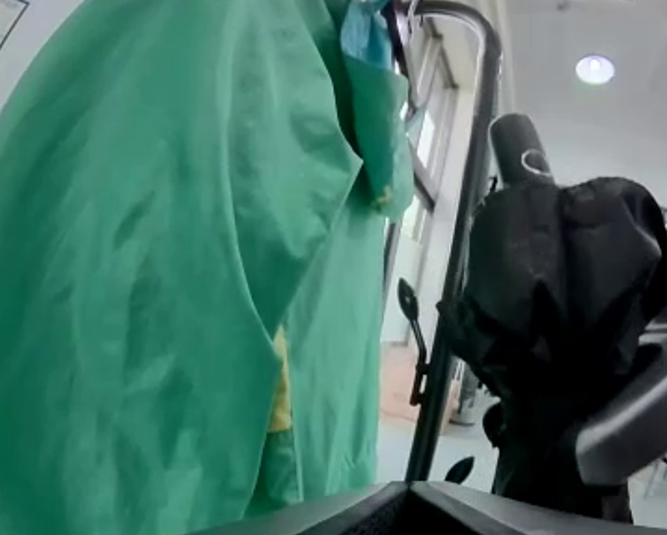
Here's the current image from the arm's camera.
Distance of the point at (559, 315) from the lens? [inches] 3.1
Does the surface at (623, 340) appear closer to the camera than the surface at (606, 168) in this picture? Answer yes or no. Yes
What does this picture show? A large piece of green fabric hangs on the left beside a dark pole and a bundle of black material, in a bright room with windows.
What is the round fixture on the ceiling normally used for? Lighting the room
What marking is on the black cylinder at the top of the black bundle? It has a pale, ring-shaped marking.
